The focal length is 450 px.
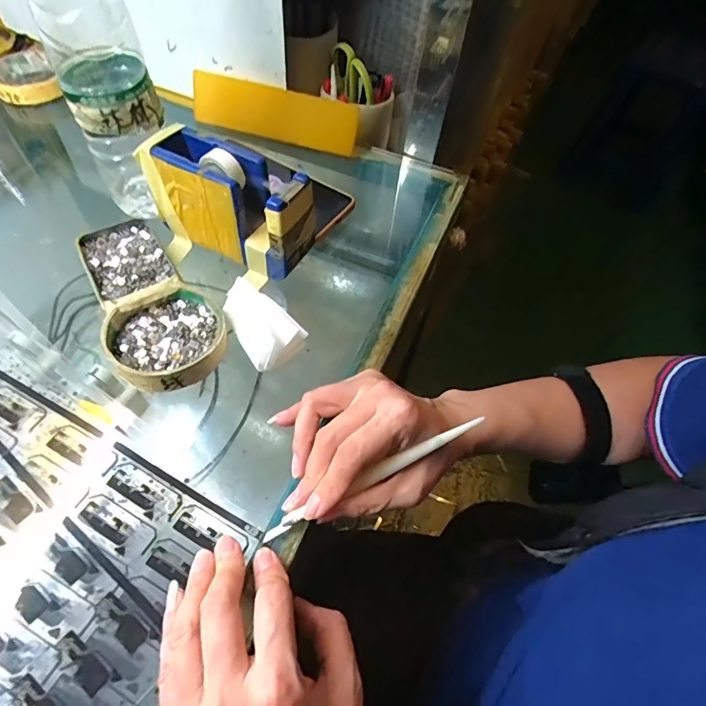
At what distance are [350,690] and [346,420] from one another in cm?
13.7

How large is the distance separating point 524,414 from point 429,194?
0.963 ft

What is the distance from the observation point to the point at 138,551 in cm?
25.5

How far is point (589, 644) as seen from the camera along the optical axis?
0.205m

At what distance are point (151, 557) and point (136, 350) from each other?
143 millimetres

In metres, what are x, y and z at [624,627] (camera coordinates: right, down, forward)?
(0.121, 0.123, 0.199)

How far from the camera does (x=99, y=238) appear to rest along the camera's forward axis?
1.257ft

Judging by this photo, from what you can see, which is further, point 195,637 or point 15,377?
point 15,377

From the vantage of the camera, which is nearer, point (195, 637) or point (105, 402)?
point (195, 637)

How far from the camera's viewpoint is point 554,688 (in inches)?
8.07

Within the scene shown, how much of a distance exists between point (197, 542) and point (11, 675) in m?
0.099

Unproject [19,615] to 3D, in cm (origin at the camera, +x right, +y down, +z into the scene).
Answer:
(-17.2, 13.5, 23.0)

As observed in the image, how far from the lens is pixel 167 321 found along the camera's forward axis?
0.340 meters

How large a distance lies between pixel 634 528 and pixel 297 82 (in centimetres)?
55.5

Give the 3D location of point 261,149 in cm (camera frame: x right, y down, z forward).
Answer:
(-11.1, -24.9, 54.5)

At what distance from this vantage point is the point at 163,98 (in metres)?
0.544

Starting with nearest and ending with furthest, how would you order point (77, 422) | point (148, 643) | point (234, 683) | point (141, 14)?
point (234, 683) < point (148, 643) < point (77, 422) < point (141, 14)

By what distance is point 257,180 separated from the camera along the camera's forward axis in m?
0.351

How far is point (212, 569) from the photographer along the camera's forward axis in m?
0.245

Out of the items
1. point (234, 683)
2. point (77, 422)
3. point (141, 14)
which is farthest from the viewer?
point (141, 14)

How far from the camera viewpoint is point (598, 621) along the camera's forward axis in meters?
0.211

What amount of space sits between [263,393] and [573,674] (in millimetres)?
394

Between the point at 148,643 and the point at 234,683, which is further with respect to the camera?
the point at 148,643
